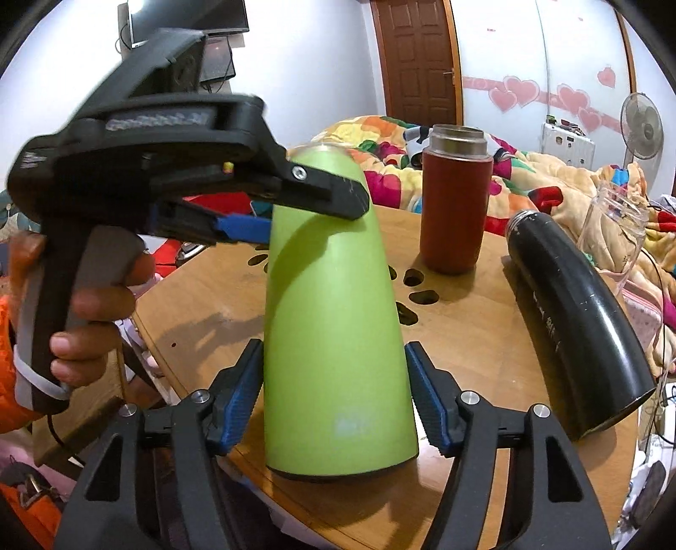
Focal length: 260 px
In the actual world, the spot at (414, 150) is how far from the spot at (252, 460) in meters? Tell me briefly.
I'd say 0.823 m.
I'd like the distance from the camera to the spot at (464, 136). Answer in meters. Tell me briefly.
The camera is 0.155 m from the spot at (464, 136).
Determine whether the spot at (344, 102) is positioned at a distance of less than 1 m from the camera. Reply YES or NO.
NO
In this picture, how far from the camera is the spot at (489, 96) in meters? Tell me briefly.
I'd say 1.339 m.
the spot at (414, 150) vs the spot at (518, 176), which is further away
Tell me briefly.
The spot at (414, 150), I'd say.
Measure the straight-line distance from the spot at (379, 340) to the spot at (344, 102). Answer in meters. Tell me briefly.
Somewhere around 2.489 m.
